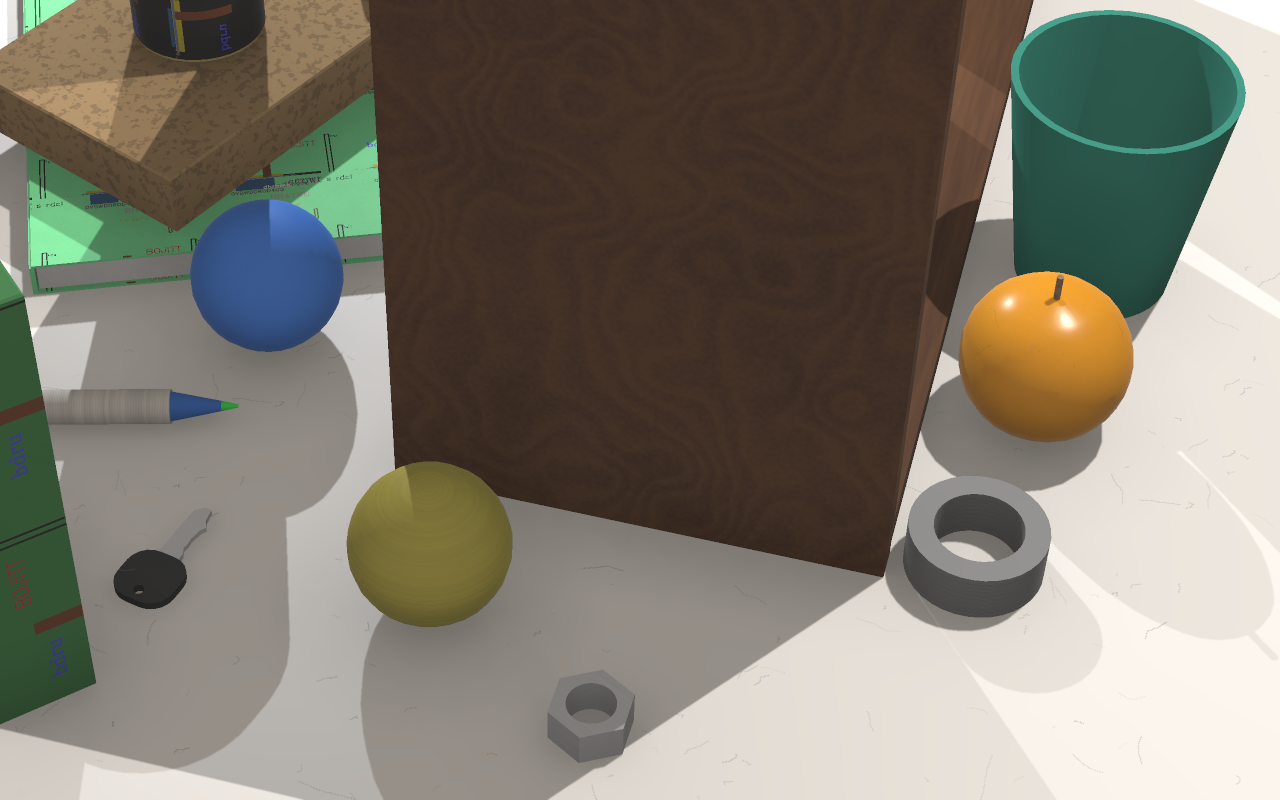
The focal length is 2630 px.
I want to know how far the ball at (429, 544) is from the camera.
0.860 m
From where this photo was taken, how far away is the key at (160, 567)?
0.910 m
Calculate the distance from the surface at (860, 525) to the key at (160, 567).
0.243 m
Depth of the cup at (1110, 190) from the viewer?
0.960 m
